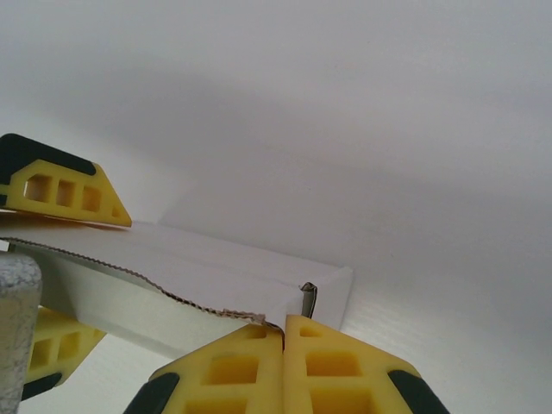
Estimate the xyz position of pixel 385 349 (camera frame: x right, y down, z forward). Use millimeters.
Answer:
(61, 81, 190)

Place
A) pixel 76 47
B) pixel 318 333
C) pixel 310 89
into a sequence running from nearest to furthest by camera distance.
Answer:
1. pixel 318 333
2. pixel 310 89
3. pixel 76 47

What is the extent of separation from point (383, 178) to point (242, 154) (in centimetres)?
10.4

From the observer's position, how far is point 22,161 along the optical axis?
12.9 cm

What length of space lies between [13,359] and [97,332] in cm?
3.8

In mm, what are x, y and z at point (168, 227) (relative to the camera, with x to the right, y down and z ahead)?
(-83, 16, 254)

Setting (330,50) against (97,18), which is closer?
(330,50)

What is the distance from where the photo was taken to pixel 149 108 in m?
0.298

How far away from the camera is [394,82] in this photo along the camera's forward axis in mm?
238

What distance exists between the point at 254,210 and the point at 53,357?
14.3 centimetres

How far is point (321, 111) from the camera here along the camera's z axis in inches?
9.75

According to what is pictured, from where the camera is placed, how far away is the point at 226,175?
254 mm

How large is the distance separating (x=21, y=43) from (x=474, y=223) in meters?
0.497

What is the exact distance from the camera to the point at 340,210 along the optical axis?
0.221m

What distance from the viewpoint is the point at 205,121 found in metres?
0.276

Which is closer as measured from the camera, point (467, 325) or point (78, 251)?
point (78, 251)

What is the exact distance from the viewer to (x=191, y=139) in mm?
274

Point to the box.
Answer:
(216, 267)
